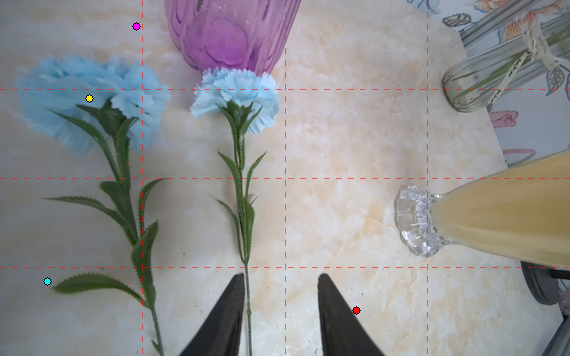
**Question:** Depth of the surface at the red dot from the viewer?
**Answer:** About 210 mm.

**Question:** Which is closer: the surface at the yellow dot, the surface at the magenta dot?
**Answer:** The surface at the yellow dot.

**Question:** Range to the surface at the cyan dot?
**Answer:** About 119 mm.

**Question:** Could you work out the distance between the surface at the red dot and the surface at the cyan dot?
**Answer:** About 248 mm.

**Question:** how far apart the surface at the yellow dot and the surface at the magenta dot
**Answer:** About 107 mm.

